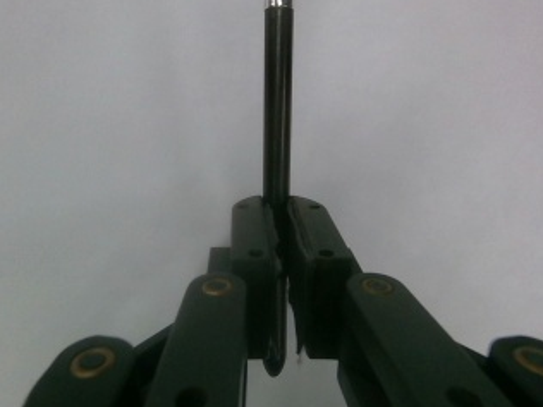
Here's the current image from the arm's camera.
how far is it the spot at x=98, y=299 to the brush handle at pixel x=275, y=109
around 8.7 cm

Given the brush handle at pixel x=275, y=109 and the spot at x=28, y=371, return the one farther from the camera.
the spot at x=28, y=371

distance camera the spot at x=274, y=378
around 13.0 cm

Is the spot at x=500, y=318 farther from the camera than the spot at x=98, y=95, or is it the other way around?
the spot at x=500, y=318

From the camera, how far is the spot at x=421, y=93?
around 15.4 cm

